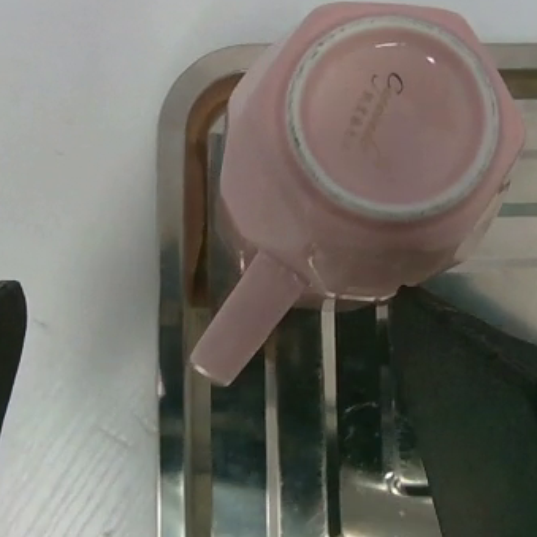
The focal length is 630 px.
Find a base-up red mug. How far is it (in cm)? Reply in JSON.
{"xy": [373, 148], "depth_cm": 13.8}
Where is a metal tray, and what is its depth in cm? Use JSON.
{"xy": [295, 501], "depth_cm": 23.2}
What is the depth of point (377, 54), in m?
0.141
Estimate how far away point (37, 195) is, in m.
0.250
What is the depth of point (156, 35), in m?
0.261
